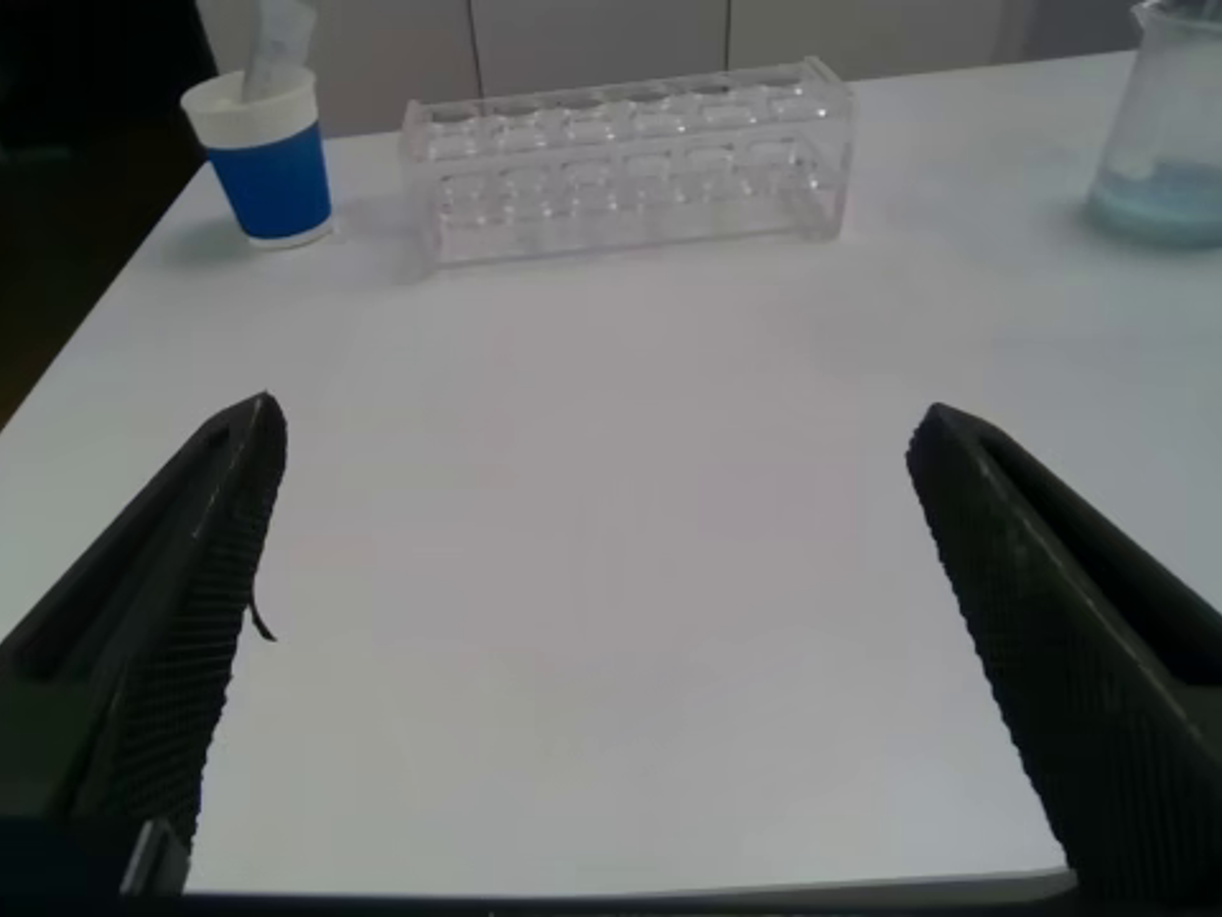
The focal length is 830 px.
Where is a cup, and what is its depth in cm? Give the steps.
Location: (260, 136)
Opposite edges: (249, 104), (268, 248)
Span in the image = √((268 − 249)² + (248 − 104)²) = 145 px
Physical span ≈ 8.7 cm
Depth = focal length × physical span / span in the image = 830 × 8.7 / 145 = 49.8 cm
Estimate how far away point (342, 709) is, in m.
0.26
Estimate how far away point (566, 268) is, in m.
0.46
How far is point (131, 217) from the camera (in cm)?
256.0
